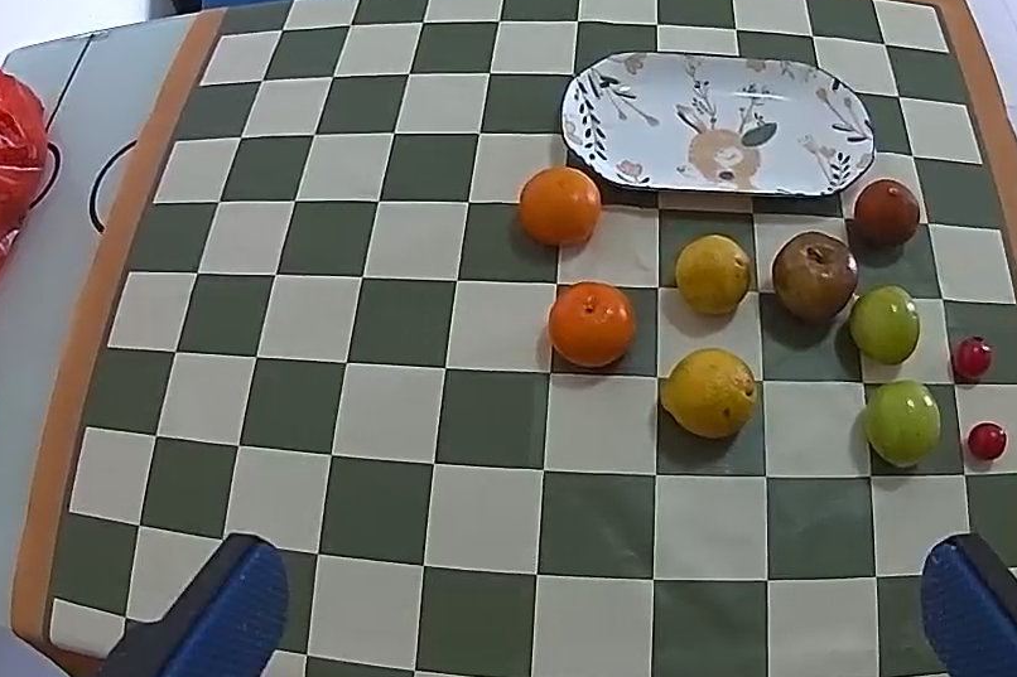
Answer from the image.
In the image, the patterned plate @ (721, 140) is, relative to the dark red fruit @ (885, 213), on the left.
To sit at the horizontal centre of the frame, the brown apple should move left.
Along the image's vertical axis, the patterned plate @ (721, 140) is displaced from the brown apple in this direction: up.
